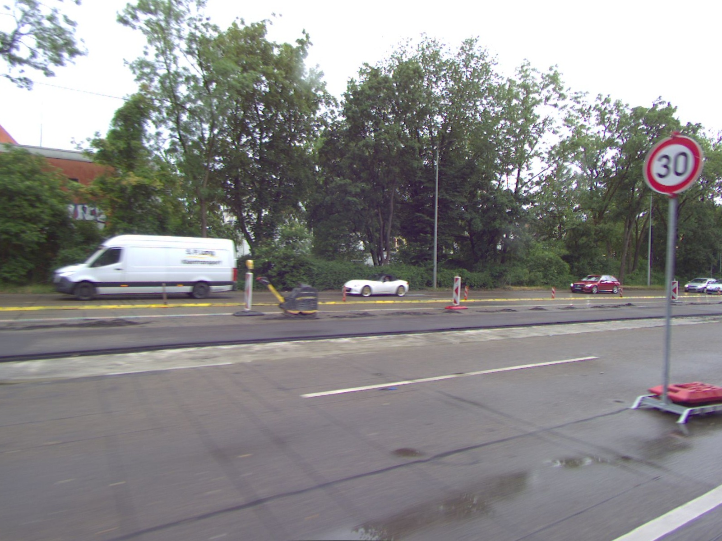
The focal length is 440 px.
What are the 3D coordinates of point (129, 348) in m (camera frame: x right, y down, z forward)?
(-4.11, 1.33, 7.71)

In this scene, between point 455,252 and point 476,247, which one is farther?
point 455,252

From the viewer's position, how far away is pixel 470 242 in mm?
36530

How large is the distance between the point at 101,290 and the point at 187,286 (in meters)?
3.22

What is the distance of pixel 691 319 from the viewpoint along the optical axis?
581 inches

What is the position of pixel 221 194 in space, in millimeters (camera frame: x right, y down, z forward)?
(-8365, -4407, 26395)

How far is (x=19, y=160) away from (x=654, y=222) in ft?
208

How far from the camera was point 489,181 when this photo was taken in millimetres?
40315

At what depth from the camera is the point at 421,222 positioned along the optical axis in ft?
110

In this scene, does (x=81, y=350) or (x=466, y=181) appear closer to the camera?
(x=81, y=350)

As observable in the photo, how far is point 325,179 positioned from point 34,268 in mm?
17936

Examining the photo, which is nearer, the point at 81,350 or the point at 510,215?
the point at 81,350

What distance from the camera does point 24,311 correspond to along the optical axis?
40.4ft

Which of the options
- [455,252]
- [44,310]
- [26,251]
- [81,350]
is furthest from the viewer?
[455,252]

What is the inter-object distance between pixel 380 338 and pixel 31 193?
17148mm

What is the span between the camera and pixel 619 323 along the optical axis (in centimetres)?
1310

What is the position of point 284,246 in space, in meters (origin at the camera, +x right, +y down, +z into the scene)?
(-4.31, -1.29, 24.73)

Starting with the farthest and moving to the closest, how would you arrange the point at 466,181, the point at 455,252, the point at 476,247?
the point at 455,252, the point at 476,247, the point at 466,181

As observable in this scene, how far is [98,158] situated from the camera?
21.5 m

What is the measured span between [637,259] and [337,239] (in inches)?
1456

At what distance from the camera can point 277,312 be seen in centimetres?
1330

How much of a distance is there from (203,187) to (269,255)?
4.89m

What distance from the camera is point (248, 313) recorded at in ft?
42.8
